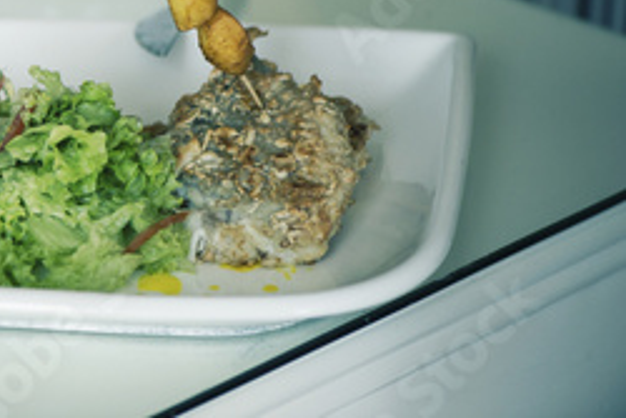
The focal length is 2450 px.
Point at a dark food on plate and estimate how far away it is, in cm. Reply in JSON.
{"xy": [266, 166], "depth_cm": 89.0}
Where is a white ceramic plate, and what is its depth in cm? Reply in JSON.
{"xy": [146, 88], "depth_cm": 100.9}
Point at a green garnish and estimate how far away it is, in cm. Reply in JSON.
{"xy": [11, 193], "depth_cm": 86.4}
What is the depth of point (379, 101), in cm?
99.0
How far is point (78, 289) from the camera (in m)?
0.86
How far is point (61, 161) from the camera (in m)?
0.87
